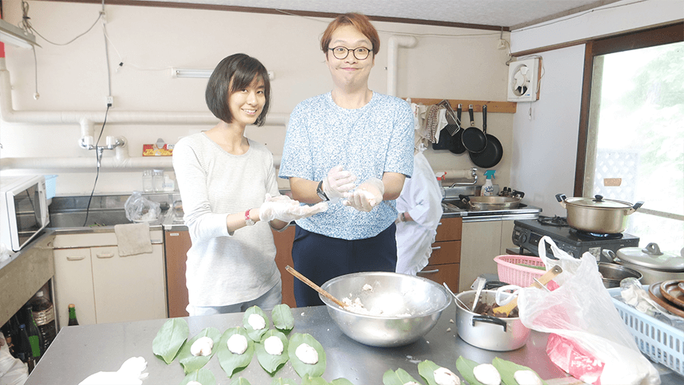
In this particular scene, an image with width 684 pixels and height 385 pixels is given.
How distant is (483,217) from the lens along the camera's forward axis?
3443 millimetres

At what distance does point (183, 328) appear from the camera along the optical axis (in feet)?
3.96

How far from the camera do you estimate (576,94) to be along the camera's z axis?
11.3ft

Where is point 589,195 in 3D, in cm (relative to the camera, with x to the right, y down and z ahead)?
(197, 2, 342)

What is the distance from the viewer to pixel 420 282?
1.30 meters

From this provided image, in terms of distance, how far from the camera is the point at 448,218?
11.0ft

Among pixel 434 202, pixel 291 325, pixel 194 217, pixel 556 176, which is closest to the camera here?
pixel 291 325

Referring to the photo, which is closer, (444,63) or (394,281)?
(394,281)

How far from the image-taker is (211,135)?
1.63 m

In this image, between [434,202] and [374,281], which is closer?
[374,281]

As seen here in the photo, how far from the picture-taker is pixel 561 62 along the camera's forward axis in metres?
3.57

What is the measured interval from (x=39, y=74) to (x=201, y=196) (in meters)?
2.50

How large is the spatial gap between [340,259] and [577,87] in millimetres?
2847

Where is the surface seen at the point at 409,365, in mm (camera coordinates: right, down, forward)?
(165, 425, 1059)

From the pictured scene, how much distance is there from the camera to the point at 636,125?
9.93ft

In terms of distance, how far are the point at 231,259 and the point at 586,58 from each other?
10.4 ft

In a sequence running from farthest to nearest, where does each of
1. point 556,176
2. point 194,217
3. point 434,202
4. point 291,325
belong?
point 556,176 > point 434,202 > point 194,217 > point 291,325

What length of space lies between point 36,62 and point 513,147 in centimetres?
403

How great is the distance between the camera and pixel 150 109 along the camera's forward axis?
3.31 metres

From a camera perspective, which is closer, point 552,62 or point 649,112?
point 649,112

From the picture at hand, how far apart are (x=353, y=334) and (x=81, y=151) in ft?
9.77

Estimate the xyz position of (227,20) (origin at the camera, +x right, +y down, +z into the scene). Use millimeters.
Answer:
(-894, -1346, 3363)

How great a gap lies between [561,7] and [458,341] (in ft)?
9.96
